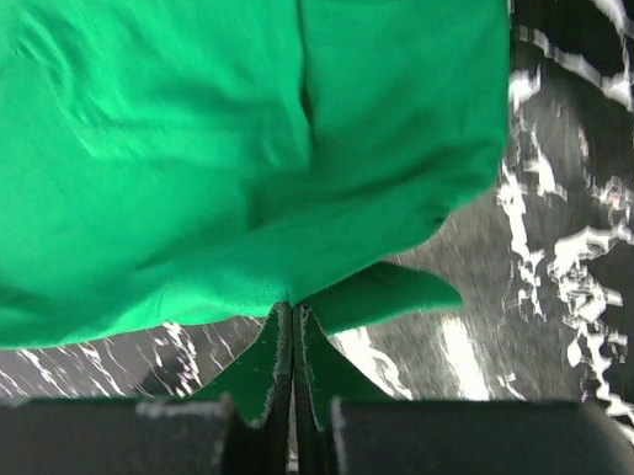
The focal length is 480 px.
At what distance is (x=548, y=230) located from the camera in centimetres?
22.3

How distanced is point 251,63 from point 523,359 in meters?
0.215

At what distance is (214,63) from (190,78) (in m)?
0.019

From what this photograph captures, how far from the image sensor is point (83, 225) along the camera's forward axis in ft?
1.196

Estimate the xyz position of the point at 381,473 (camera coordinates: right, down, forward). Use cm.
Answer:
(0.4, 1.5, 3.1)

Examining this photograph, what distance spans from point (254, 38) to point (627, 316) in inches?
8.57

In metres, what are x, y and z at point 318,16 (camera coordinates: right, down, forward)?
(0.000, -0.094, 0.206)

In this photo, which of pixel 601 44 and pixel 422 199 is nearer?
pixel 601 44

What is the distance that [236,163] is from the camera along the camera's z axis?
26.6 cm

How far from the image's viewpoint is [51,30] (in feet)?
0.861

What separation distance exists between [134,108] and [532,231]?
221 mm

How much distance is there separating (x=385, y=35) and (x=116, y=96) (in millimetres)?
162

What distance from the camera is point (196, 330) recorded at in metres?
0.390

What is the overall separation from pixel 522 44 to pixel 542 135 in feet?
0.124

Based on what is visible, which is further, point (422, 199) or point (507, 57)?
point (422, 199)

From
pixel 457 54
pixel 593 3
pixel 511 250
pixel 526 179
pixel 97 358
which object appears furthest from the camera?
pixel 97 358

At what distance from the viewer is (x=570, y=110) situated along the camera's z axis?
0.191 meters

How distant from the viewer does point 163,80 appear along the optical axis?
10.01 inches

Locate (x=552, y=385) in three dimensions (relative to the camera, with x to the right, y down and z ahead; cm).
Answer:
(13.3, 8.4, 27.4)

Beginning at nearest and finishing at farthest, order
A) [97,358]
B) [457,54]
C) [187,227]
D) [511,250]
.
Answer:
[457,54], [511,250], [187,227], [97,358]

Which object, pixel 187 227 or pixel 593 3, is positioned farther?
pixel 187 227

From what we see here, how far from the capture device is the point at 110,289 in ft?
1.230

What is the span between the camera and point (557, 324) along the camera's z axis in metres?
0.249
